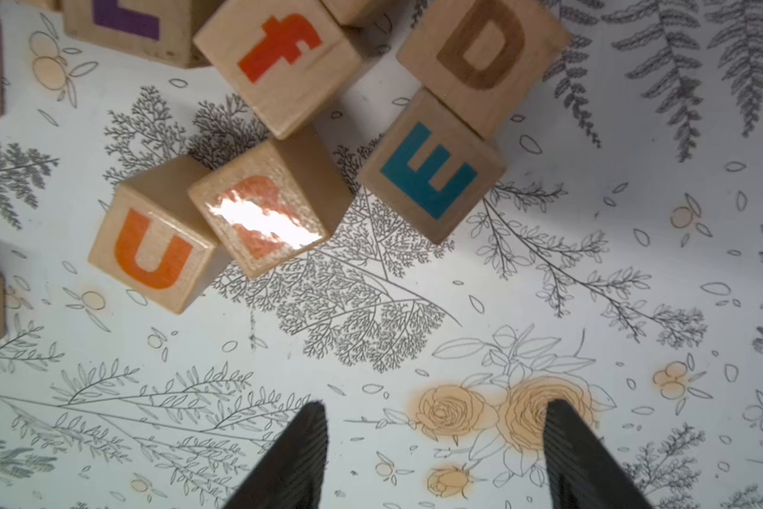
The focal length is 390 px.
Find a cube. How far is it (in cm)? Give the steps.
Location: (290, 59)
Edge pixels: (233, 87), (323, 7)
Apparent size = √((323 - 233)² + (87 - 7)²) = 120 px
Actual size ≈ 2.9 cm
Depth = focal length · actual size / apparent size = 390 · 2.9 / 120 = 9.4 cm
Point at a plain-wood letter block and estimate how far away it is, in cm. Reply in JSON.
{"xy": [485, 42], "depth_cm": 9.1}
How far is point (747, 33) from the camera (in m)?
0.12
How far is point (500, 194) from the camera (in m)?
0.14
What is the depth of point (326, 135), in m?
0.13
